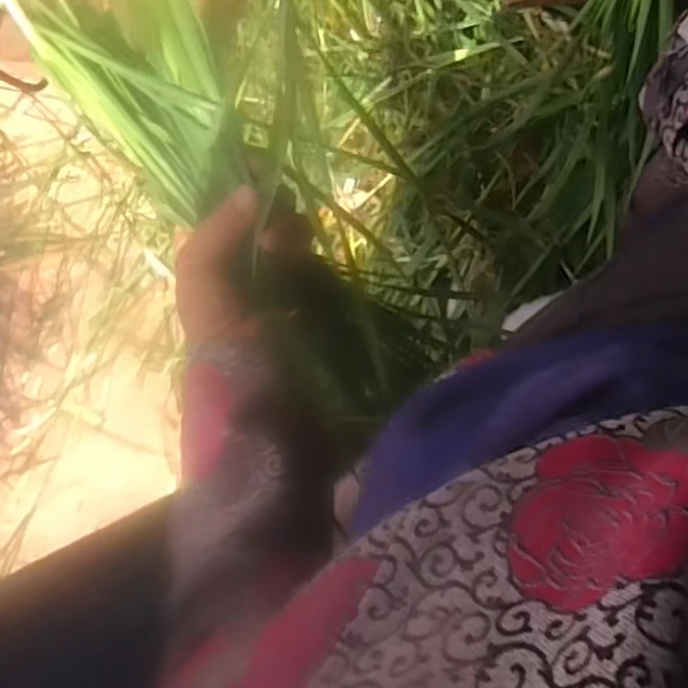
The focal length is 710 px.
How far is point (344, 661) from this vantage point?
0.25m

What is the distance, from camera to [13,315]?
45.28 inches

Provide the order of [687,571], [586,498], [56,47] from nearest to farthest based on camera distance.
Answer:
[687,571]
[586,498]
[56,47]

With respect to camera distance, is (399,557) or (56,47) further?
(56,47)

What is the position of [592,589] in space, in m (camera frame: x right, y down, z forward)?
(0.075, 0.072, 0.216)

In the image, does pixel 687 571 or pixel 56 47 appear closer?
pixel 687 571

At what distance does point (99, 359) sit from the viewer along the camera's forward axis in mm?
1110

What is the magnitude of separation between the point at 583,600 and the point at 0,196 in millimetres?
1144

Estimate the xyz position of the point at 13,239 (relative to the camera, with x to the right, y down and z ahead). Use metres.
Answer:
(-0.498, -0.169, 1.138)

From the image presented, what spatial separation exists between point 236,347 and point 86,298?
2.402ft

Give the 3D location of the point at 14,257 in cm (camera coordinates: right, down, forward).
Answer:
(-49.6, -14.3, 114.2)

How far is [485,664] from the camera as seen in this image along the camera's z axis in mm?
216

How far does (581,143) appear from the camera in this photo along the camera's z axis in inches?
26.02

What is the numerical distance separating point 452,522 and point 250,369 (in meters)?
0.21

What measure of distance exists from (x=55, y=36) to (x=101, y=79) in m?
0.04

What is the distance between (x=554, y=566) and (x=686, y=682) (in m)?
0.05

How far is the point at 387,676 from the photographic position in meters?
0.23

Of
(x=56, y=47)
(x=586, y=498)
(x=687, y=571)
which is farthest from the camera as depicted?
(x=56, y=47)

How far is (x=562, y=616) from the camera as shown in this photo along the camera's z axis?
8.52 inches

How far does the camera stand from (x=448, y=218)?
0.70 metres

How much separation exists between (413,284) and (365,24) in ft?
1.18

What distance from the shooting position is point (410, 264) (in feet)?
2.41
